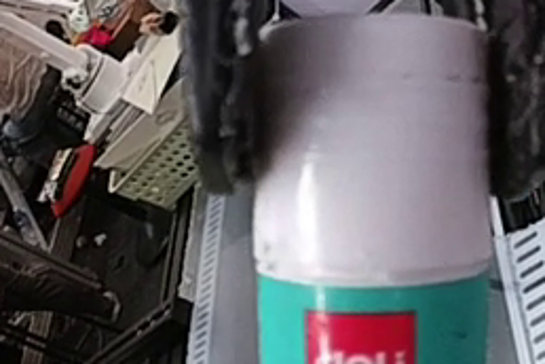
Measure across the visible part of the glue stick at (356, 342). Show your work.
True span: about 2.1 cm
Edge pixels: (262, 342), (484, 342)
Span in the image = 484 - 262 = 222 px
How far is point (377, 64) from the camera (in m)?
0.061
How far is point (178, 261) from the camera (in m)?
0.803
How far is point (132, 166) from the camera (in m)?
0.823
